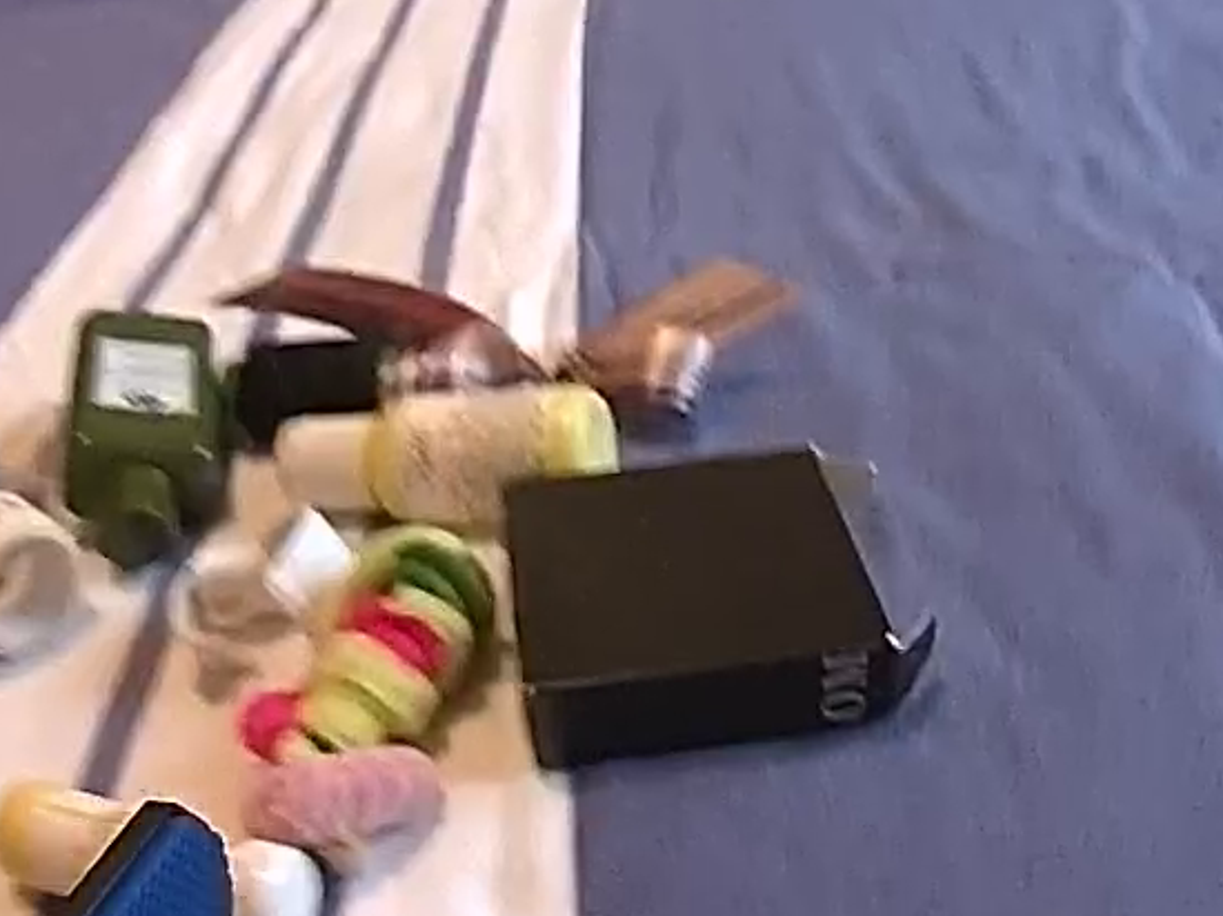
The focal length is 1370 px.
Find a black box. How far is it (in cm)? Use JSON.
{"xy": [688, 605], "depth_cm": 26.4}
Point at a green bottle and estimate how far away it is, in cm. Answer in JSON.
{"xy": [143, 405], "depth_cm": 32.3}
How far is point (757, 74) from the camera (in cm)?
59.0
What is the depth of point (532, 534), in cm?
28.1
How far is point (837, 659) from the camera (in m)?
0.254
